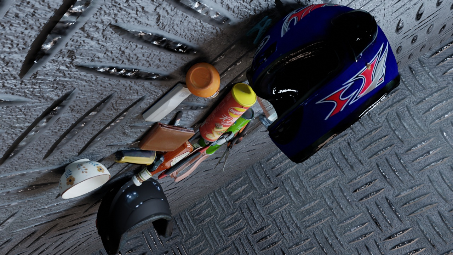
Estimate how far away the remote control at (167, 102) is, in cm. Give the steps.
Edge pixels: (146, 121), (186, 87)
True span across the view ≈ 11.4 cm
Span in pixels = sqrt((186 - 146)^2 + (121 - 87)^2) = 52 px
Focal length ≈ 320 px
Distance = focal length * true span / span in pixels = 320 * 11.4 / 52 = 70.2 cm
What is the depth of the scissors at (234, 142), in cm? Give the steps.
Edge pixels: (251, 121), (222, 170)
True span across the view ≈ 19.2 cm
Span in pixels = sqrt((251 - 222)^2 + (170 - 121)^2) = 57 px
Distance = focal length * true span / span in pixels = 320 * 19.2 / 57 = 107.8 cm
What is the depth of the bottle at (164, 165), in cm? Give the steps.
Edge pixels: (133, 182), (191, 144)
True span across the view ≈ 21.3 cm
Span in pixels = sqrt((191 - 133)^2 + (182 - 144)^2) = 69 px
Distance = focal length * true span / span in pixels = 320 * 21.3 / 69 = 98.8 cm
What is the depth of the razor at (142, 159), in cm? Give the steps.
Edge pixels: (117, 151), (161, 164)
True span across the view ≈ 12.6 cm
Span in pixels = sqrt((161 - 117)^2 + (164 - 151)^2) = 46 px
Distance = focal length * true span / span in pixels = 320 * 12.6 / 46 = 87.7 cm
